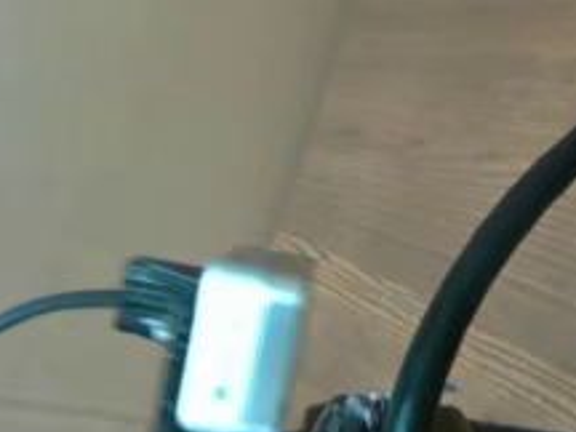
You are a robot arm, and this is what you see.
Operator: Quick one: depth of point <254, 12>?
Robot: around 88.3 cm
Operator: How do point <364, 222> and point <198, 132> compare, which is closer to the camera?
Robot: point <364, 222>
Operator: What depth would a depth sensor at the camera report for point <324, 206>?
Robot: around 84.3 cm
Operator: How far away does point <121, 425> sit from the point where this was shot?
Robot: around 90.6 cm
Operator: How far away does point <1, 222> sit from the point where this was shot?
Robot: around 83.1 cm
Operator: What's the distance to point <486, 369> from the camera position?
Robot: around 58.1 cm
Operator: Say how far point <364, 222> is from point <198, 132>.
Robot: around 21.4 cm
